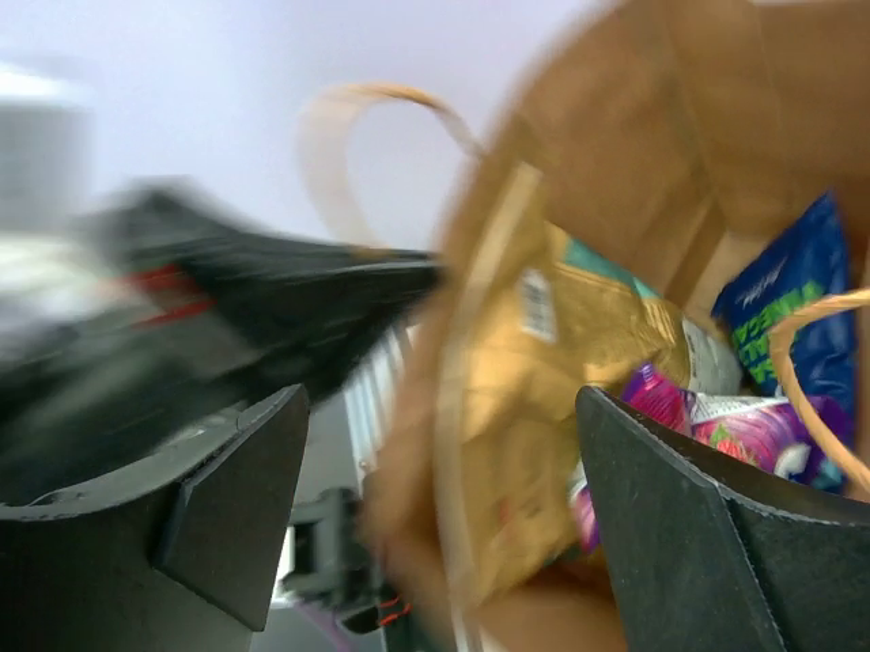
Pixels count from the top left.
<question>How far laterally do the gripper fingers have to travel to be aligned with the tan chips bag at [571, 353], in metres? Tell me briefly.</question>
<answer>Just about 0.072 m right.</answer>
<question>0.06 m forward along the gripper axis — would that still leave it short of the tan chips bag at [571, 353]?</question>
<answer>yes</answer>
